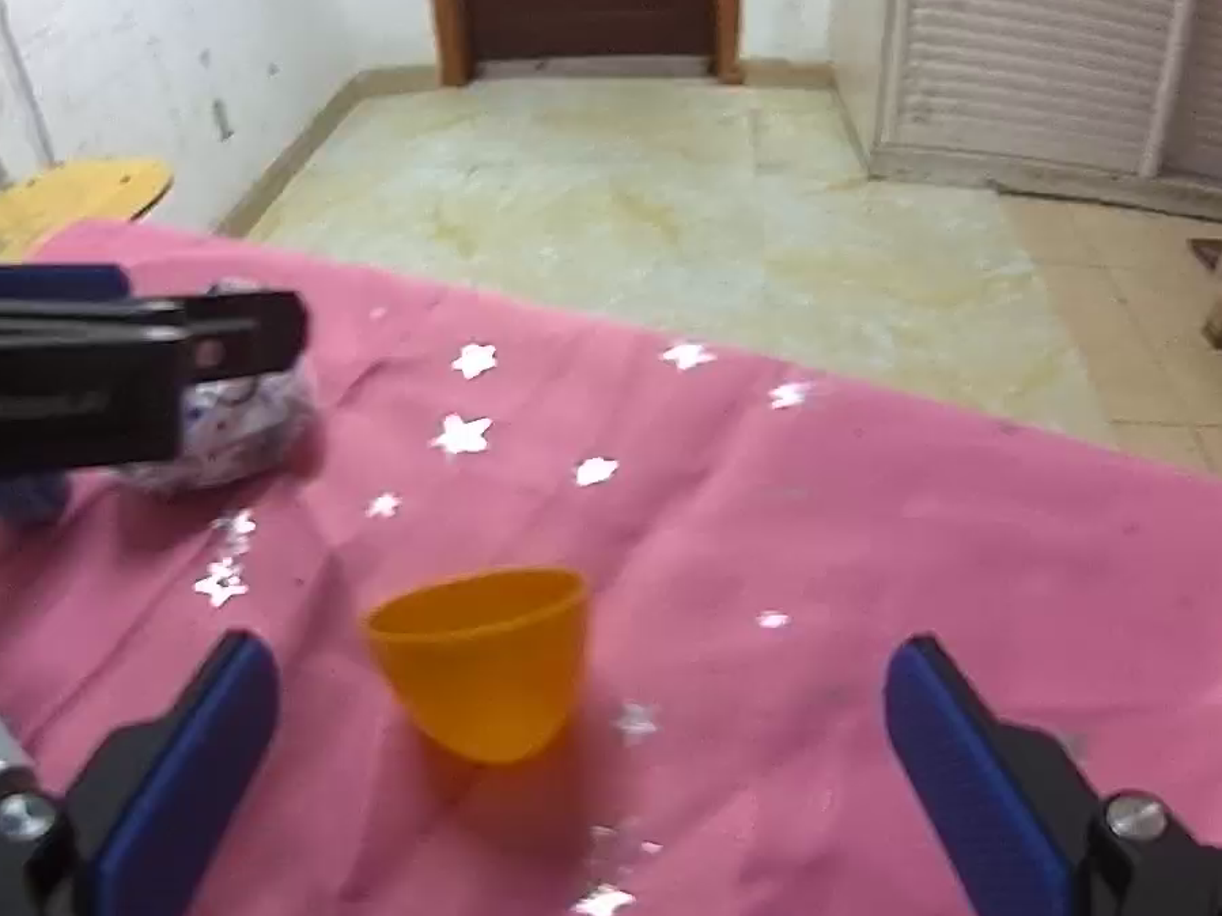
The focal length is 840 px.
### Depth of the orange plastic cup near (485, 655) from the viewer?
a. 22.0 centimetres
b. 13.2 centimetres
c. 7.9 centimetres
b.

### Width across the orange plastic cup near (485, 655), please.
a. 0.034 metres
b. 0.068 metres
a.

